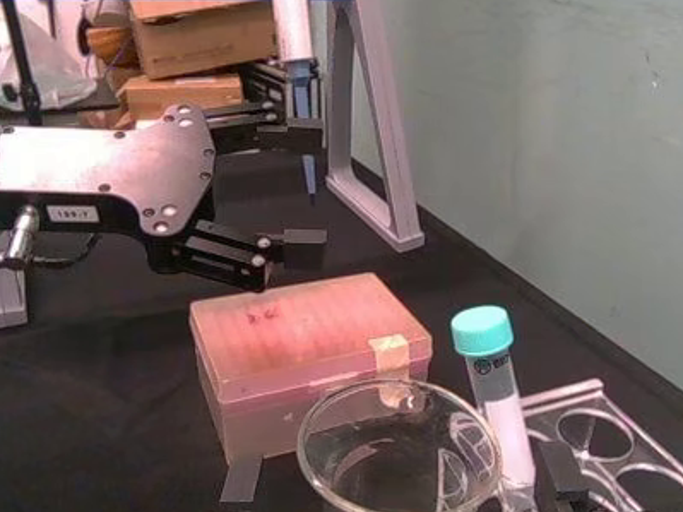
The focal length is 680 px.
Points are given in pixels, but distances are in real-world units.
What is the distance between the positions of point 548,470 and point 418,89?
1234mm

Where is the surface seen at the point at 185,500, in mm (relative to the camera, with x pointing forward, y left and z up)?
(328, 74, -117)

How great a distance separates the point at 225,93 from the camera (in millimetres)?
1758

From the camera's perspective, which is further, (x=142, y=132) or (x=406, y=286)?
(x=406, y=286)

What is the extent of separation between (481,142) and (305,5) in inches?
28.86

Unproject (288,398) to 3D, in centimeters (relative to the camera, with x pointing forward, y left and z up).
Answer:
(33.9, 2.6, -7.0)

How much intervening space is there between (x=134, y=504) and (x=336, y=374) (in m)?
0.113

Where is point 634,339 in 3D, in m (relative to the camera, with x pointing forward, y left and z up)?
(0.918, -0.406, -0.116)

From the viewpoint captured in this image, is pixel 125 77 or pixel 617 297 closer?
pixel 617 297

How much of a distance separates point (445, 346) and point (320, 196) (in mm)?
275

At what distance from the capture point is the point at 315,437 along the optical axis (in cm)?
15.4

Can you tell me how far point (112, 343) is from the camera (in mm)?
442

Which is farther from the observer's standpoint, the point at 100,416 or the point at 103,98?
the point at 103,98

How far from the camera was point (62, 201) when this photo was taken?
28.9 centimetres

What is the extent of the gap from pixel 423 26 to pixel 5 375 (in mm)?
1043

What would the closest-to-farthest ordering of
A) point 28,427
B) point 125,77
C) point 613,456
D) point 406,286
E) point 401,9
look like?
point 613,456 < point 28,427 < point 406,286 < point 401,9 < point 125,77

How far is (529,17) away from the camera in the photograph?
3.224ft

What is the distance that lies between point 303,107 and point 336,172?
192 millimetres

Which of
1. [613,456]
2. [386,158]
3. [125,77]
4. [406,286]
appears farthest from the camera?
[125,77]

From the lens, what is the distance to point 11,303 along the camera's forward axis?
45.5cm

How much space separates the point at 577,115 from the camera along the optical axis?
0.932m

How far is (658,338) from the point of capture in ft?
2.879

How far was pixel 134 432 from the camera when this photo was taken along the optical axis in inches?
14.52
